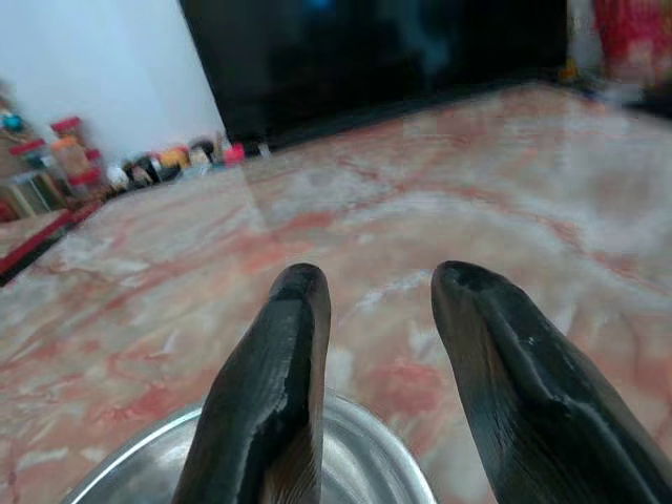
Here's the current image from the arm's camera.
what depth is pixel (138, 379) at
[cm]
32.6 cm
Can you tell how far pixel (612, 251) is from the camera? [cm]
31.1 cm
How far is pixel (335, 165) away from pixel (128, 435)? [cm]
48.7 cm
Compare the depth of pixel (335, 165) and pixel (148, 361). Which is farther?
Pixel (335, 165)
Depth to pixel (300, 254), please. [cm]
43.3 cm
